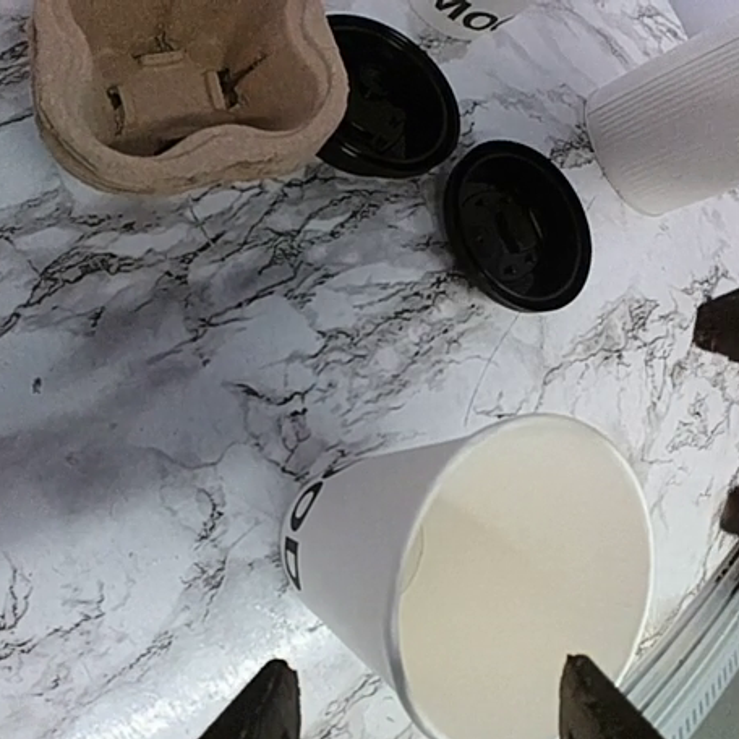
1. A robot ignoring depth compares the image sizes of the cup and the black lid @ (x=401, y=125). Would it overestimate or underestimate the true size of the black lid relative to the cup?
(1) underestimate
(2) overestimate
(1)
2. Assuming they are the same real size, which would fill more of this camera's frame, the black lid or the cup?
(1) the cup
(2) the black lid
(1)
